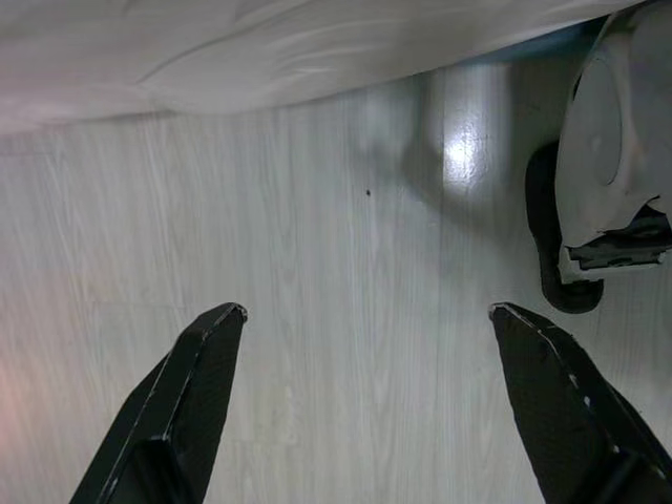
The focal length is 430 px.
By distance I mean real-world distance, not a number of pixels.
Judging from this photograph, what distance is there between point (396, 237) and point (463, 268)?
0.306 ft

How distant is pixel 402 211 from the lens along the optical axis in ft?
1.78

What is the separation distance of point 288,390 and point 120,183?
0.39m

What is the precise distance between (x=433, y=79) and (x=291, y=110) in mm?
176

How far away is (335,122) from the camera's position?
53.5 centimetres

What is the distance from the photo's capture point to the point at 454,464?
0.61 metres

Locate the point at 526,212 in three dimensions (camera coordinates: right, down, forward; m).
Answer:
(0.223, -0.044, 0.509)

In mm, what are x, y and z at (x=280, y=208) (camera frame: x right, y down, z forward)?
(-78, -55, 571)

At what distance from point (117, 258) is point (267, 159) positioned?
0.29m

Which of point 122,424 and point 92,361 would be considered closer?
point 122,424

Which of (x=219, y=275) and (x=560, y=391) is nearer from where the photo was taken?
(x=560, y=391)

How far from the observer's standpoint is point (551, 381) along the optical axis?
83 millimetres

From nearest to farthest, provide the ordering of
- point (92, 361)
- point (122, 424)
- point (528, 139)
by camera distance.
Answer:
point (122, 424)
point (528, 139)
point (92, 361)

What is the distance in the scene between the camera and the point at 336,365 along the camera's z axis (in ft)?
2.01

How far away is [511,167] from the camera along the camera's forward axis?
506mm

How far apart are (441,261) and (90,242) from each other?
0.52 metres

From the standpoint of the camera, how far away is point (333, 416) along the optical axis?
0.64m

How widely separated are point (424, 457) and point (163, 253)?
19.09 inches

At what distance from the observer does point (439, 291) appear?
1.824ft

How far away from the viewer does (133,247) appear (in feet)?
2.07

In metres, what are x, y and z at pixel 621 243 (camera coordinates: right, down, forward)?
(0.202, -0.005, 0.304)

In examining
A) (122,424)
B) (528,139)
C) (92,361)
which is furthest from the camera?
(92,361)
